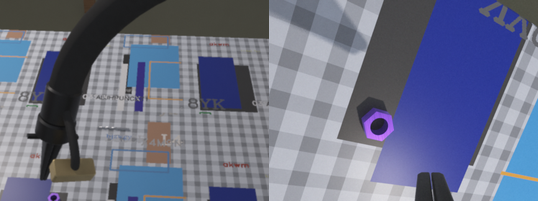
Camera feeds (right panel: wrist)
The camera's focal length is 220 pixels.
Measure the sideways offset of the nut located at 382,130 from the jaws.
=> 2.8 centimeters left
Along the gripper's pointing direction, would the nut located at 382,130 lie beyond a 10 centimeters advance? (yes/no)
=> No
